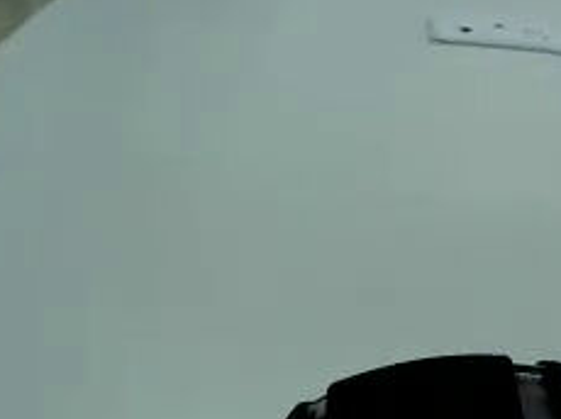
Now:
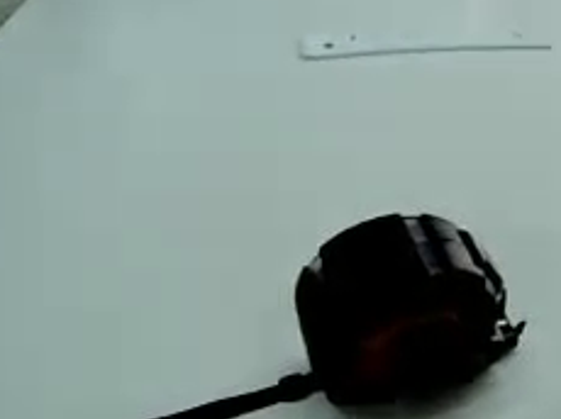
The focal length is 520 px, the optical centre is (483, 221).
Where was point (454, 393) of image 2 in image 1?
out of view
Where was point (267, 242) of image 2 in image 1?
[303, 287]
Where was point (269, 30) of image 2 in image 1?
[397, 3]
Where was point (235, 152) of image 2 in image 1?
[304, 144]
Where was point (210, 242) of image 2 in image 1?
[227, 268]
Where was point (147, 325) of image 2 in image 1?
[106, 369]
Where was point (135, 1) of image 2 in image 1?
out of view
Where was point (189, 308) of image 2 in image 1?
[165, 361]
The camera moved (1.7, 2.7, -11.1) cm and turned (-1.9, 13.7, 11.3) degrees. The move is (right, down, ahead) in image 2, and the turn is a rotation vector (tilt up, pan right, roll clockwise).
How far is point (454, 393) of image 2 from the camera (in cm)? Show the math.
In image 1: out of view, so can't triangulate
Estimated depth ≈ 24.2 cm
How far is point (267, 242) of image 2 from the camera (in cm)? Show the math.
In image 1: (303, 287)
Lens distortion: too large to triangulate
Estimated depth ≈ 29.1 cm
